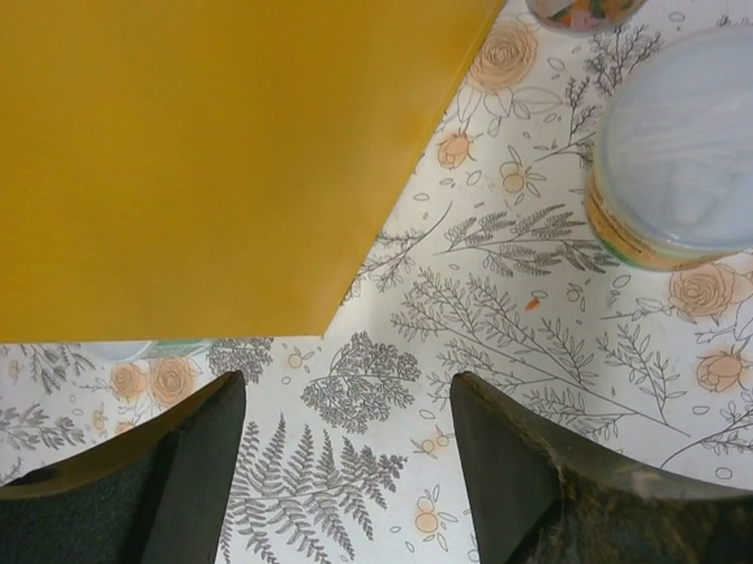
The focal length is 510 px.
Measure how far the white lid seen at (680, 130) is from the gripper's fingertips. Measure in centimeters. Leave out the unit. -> 14.1
